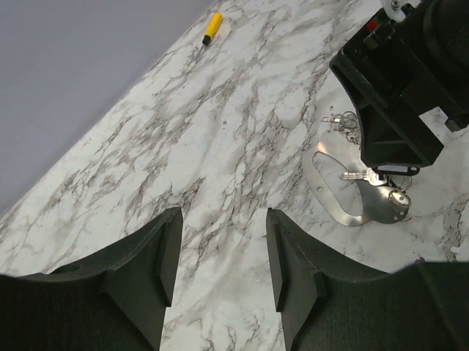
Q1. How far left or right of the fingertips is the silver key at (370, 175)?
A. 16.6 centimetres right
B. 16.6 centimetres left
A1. A. 16.6 centimetres right

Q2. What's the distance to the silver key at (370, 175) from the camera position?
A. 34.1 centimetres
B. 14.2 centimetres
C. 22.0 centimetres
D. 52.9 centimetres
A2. A. 34.1 centimetres

